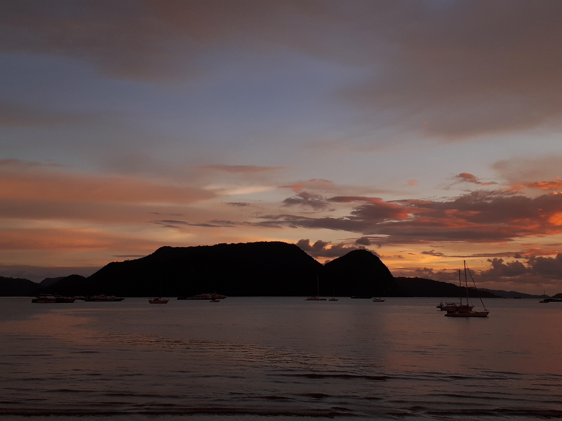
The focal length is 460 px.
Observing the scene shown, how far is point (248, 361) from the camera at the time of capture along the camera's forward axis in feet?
127

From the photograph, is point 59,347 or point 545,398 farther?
point 59,347

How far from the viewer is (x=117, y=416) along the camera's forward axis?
2142 cm

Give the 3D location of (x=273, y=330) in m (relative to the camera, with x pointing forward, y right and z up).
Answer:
(73.50, -1.14, -19.12)

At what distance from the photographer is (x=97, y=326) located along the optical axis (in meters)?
79.9

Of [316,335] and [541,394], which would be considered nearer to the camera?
[541,394]

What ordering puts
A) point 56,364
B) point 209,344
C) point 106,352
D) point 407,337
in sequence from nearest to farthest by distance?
point 56,364, point 106,352, point 209,344, point 407,337

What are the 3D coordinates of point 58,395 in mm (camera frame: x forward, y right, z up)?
(25453, -12297, -10244)

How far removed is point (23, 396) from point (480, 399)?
82.3 feet

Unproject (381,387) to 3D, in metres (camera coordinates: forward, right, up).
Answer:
(28.59, 6.25, -11.00)

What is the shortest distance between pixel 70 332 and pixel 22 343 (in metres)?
15.6

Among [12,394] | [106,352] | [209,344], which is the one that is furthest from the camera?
[209,344]

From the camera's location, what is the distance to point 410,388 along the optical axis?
2838cm

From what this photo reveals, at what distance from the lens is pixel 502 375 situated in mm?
33688

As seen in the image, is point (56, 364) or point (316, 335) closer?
point (56, 364)

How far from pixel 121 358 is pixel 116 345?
10.5 metres

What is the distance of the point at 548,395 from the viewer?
26.8m

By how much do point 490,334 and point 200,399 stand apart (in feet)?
200

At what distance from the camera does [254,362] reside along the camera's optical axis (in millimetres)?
37906

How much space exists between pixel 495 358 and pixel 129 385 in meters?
33.4

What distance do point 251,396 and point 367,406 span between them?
6343 millimetres

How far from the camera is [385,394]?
87.8ft

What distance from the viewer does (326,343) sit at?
5350cm
